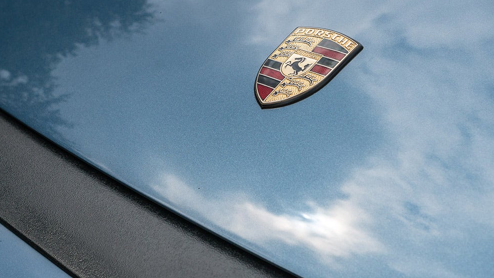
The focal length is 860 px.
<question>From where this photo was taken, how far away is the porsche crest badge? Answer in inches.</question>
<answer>18.8 inches.</answer>
